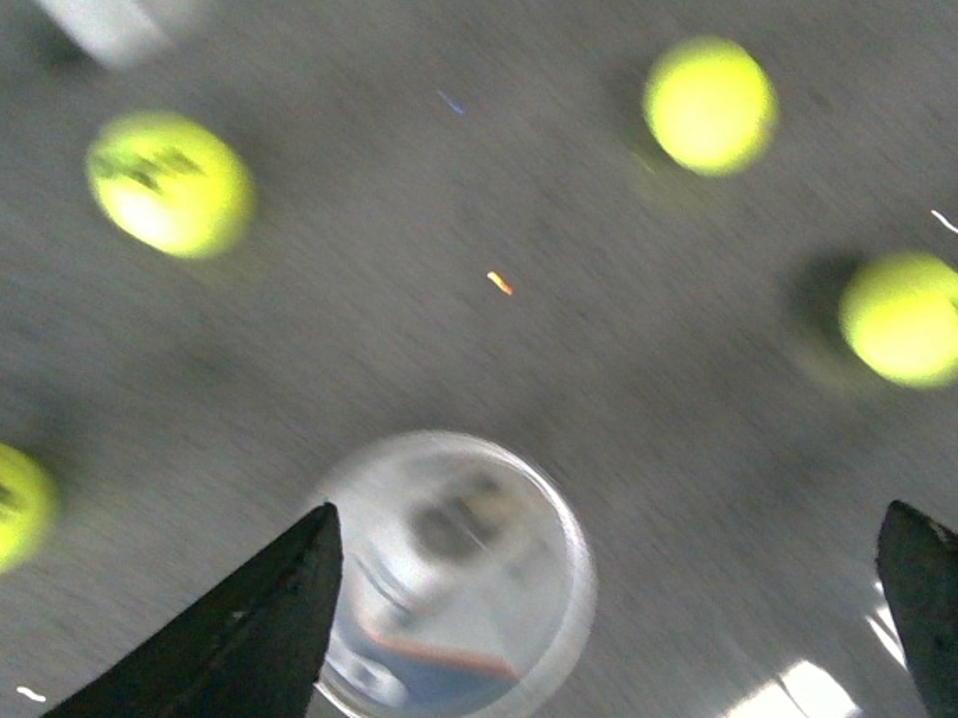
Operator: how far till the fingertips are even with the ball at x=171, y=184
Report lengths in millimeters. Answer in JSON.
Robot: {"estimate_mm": 262}
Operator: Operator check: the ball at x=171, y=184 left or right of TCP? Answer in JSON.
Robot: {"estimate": "left"}
